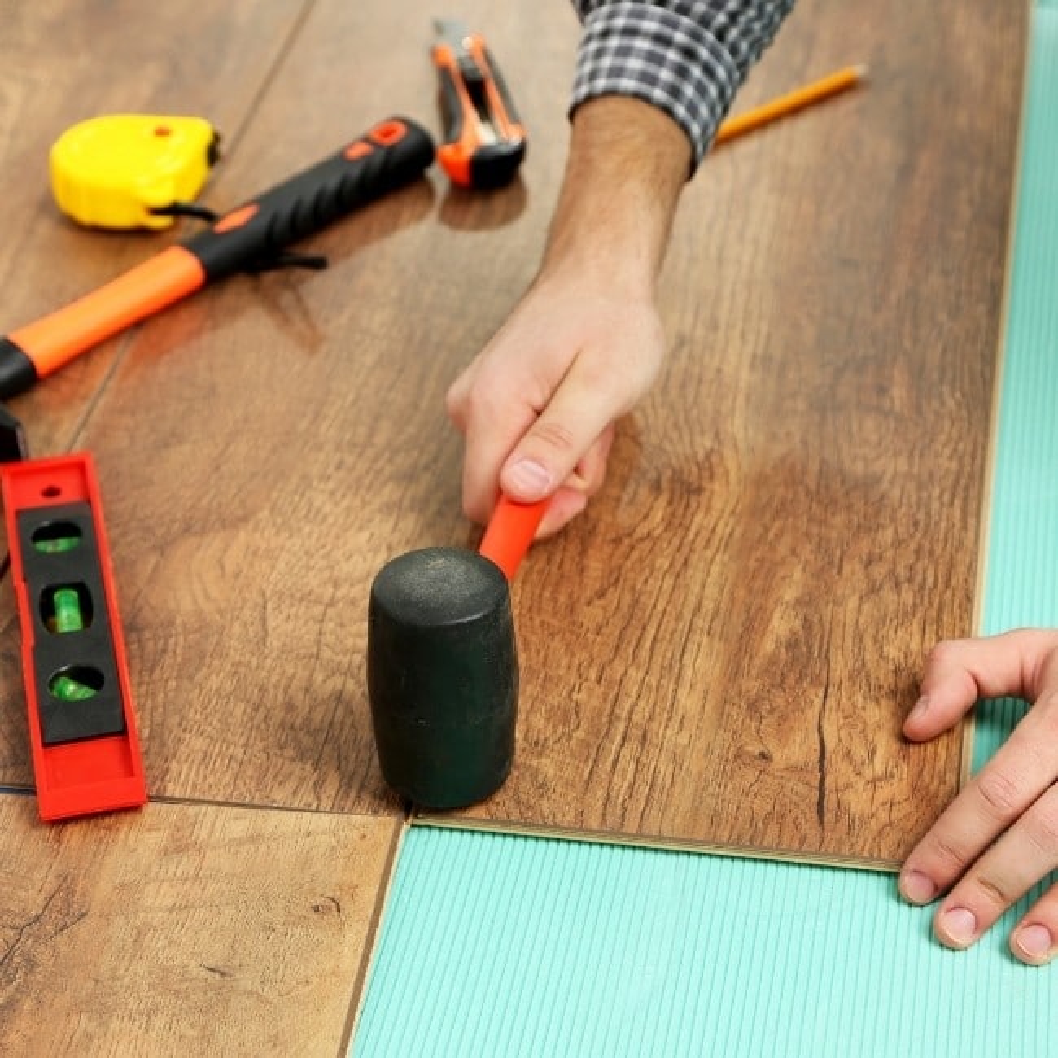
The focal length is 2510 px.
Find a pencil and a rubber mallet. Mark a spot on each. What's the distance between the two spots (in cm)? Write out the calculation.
Pencil: at (790, 103), depth ≈ 146.2 cm
Rubber mallet: at (446, 663), depth ≈ 100.8 cm
Gap across the image ≈ 35.4 cm
Depth gap = 146.2 - 100.8 = 45.4 cm
Distance = √(gap across the image² + depth gap²) = √(35.4² + 45.4²) = 57.6 cm
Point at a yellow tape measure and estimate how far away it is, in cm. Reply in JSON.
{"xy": [131, 168], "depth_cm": 135.9}
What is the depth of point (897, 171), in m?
1.421
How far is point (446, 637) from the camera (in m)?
1.000
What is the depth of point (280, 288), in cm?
133.3
